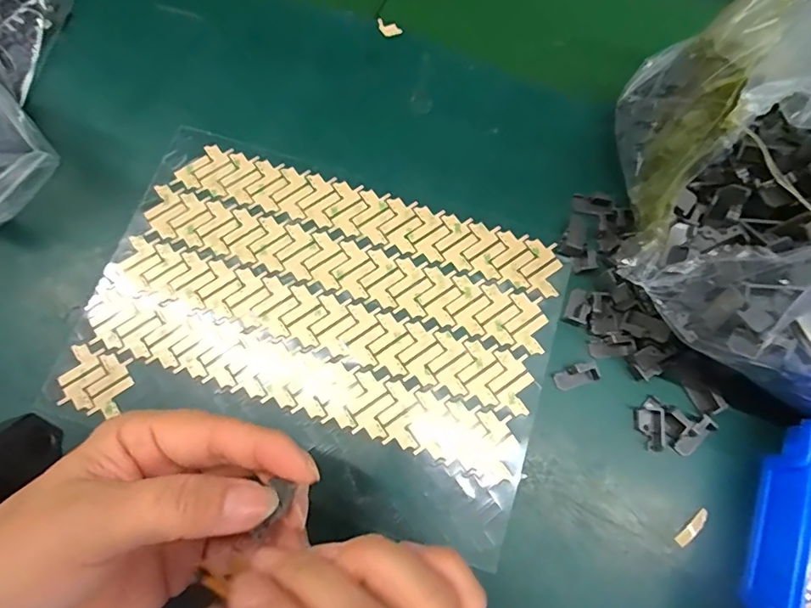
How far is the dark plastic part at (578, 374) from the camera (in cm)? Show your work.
Edges: (553, 383), (597, 368)
Physical size ≈ 2.4 cm
Size in the image = √((597 − 553)² + (383 − 368)²) = 46 px
Focal length ≈ 490 px
Depth = focal length × physical size / size in the image = 490 × 2.4 / 46 = 25.6 cm
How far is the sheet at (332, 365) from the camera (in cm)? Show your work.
Edges: (107, 261), (535, 413)
Physical size ≈ 24.6 cm
Size in the image = √((535 − 107)² + (413 − 261)²) = 454 px
Depth = focal length × physical size / size in the image = 490 × 24.6 / 454 = 26.6 cm
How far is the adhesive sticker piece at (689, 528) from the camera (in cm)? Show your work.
Edges: (707, 511), (678, 545)
Physical size ≈ 2.2 cm
Size in the image = √((707 − 678)² + (545 − 511)²) = 45 px
Depth = focal length × physical size / size in the image = 490 × 2.2 / 45 = 24.0 cm
